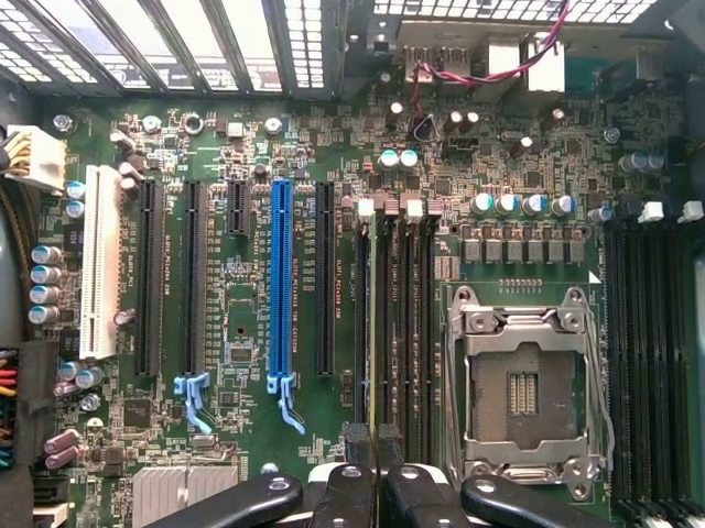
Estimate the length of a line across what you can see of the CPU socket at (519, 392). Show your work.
Real size ≈ 7.8 cm
Edges: (444, 392), (603, 394)
Size in the image = √((603 − 444)² + (394 − 392)²) = 159 px
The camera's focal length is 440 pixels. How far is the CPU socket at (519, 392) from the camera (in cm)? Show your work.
Distance = focal length × real size ÷ size in the image = 440 × 7.8 ÷ 159 = 21.6 cm
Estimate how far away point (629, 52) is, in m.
0.203
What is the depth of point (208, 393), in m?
0.205
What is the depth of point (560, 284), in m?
0.216
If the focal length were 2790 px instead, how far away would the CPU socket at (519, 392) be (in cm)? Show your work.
Distance = focal length × real size ÷ size in the image = 2790 × 7.8 ÷ 159 = 136.9 cm
